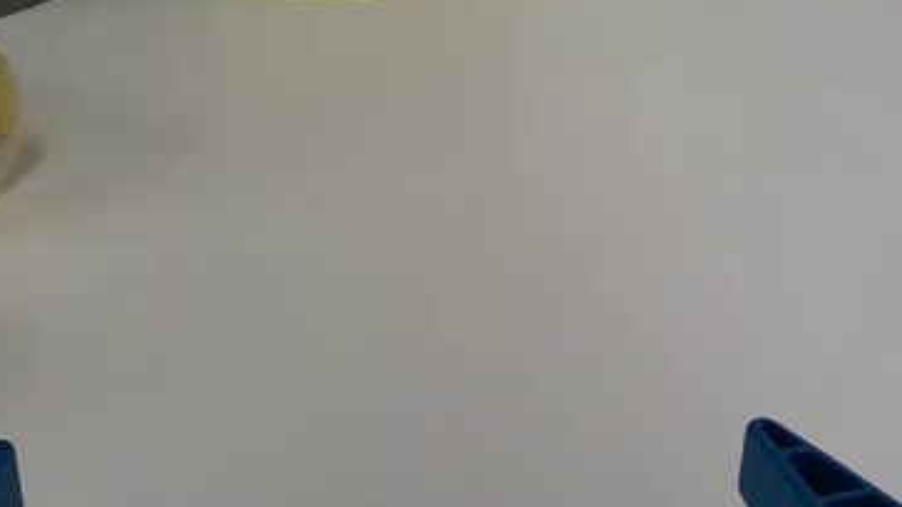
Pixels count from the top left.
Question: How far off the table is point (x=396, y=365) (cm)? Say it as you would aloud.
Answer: Zero centimetres

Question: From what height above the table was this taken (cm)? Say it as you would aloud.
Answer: Eighteen centimetres

